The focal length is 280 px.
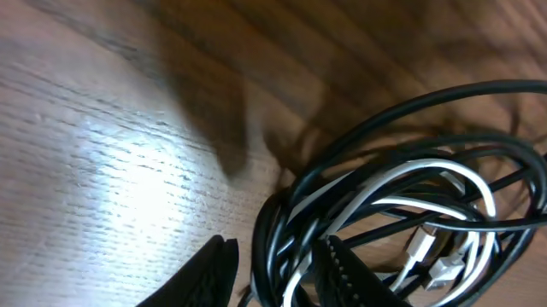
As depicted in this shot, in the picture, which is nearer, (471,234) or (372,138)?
(372,138)

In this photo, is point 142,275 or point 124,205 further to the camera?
point 142,275

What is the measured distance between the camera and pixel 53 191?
0.095 m

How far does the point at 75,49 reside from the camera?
76 millimetres

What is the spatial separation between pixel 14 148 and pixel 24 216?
0.028 metres

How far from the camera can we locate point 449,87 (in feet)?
0.368

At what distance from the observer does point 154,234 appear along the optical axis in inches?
4.54

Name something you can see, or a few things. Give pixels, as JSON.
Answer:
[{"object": "cables", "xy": [402, 188]}]

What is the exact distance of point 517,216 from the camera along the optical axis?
0.576 feet

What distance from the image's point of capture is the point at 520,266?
0.218 meters

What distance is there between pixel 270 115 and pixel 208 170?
3.2 cm

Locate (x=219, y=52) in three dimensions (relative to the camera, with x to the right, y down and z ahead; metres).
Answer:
(-0.017, -0.031, 0.085)

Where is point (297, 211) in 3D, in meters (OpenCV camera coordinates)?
(0.009, 0.024, 0.113)

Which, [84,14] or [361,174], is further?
[361,174]

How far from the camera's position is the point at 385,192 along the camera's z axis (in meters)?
0.110

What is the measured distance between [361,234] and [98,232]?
115 mm

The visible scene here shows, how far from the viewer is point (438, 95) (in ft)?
0.361
